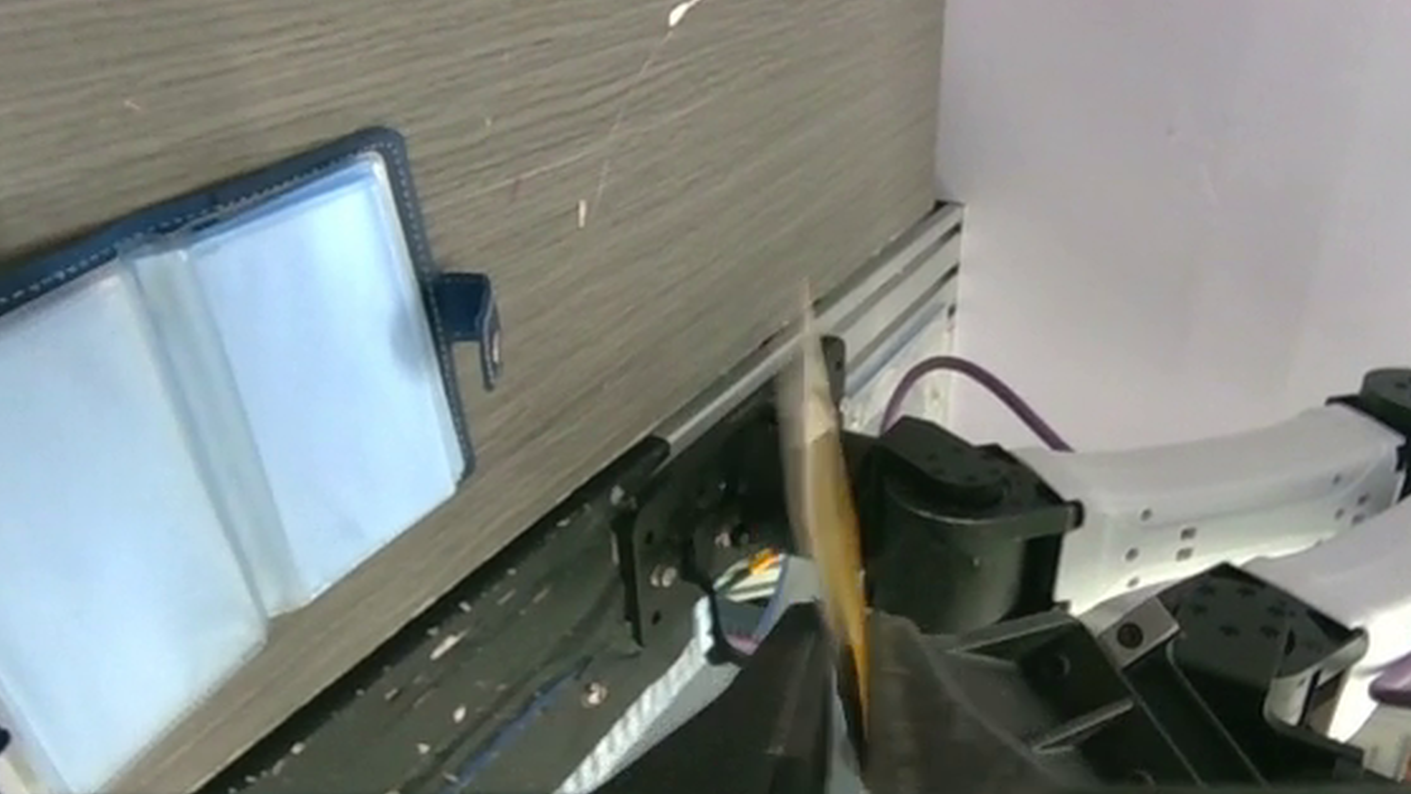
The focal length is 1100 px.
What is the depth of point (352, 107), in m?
0.265
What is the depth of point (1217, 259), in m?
0.675
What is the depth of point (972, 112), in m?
0.688
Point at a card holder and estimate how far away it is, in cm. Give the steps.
Position in the image: (147, 426)
Opposite edges: (57, 253), (223, 679)
Size in pixels = √((223 − 57)² + (679 − 253)²) = 457 px
Actual size ≈ 10.0 cm
Distance from the camera = focal length × actual size ÷ size in pixels = 1100 × 10.0 ÷ 457 = 24.1 cm
